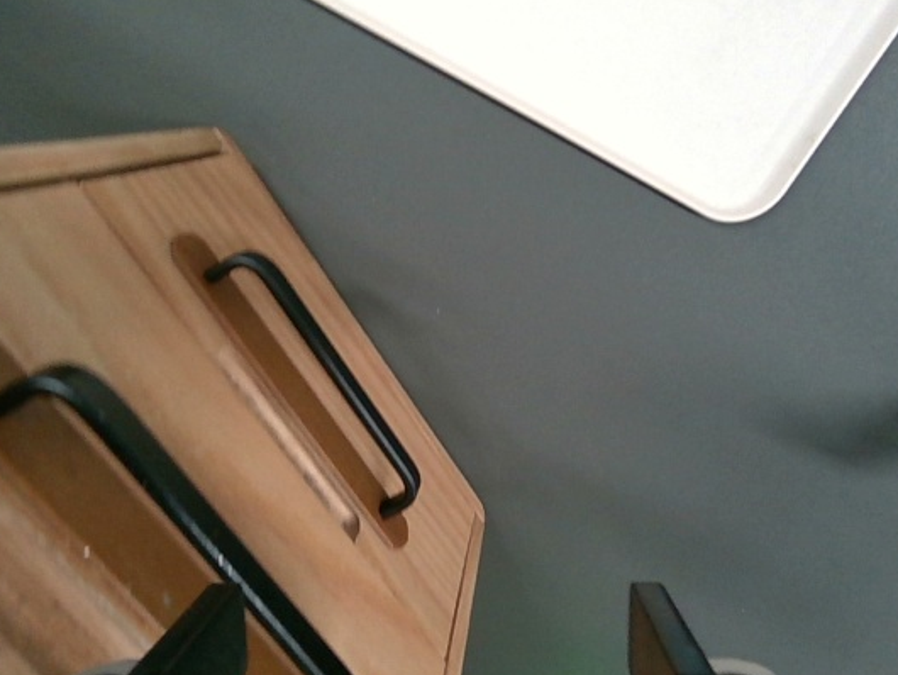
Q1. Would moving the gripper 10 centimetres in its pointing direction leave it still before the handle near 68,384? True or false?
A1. false

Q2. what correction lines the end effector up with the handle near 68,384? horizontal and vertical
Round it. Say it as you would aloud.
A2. left eleven centimetres, up four centimetres

